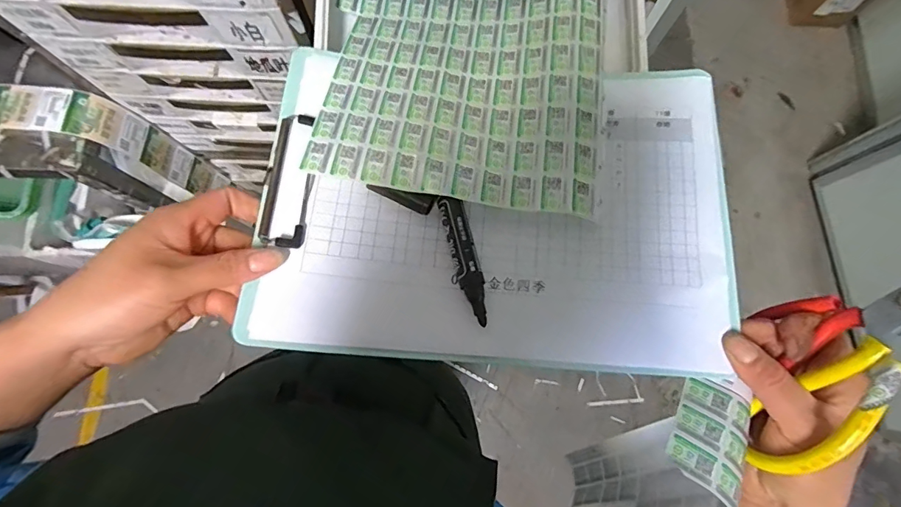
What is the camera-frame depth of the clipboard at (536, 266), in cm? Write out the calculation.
Edges: (260, 200), (730, 232)
Real size parallel to the image plane ≈ 31.8 cm
Apparent size = √((730 - 260)² + (232 - 200)²) = 471 px
Focal length ≈ 450 px
Distance from the camera = focal length · real size / apparent size = 450 · 31.8 / 471 = 30.4 cm
